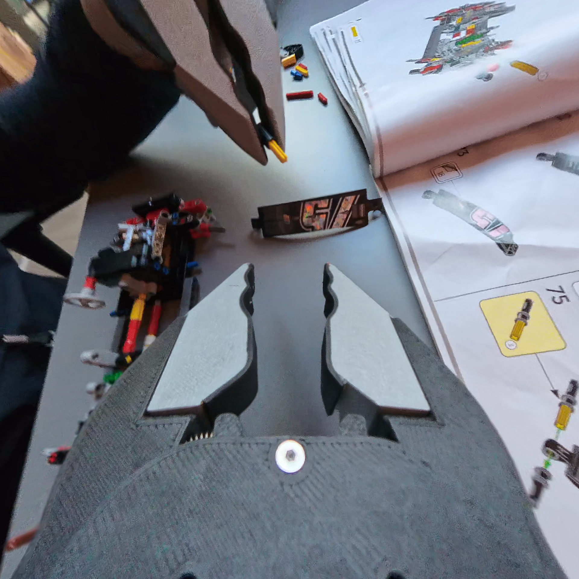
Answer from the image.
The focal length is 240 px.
Please tell me the depth of the spot at (342, 312) as seen from the camera. Answer in a sentence.
Answer: It's about 3.8 inches away.
i need the depth for the spot at (303, 66)
Answer in a sentence.
Answer: It's 10.7 inches away.
Give me the depth of the spot at (171, 133). Tell me briefly.
Answer: Roughly 12.5 inches.
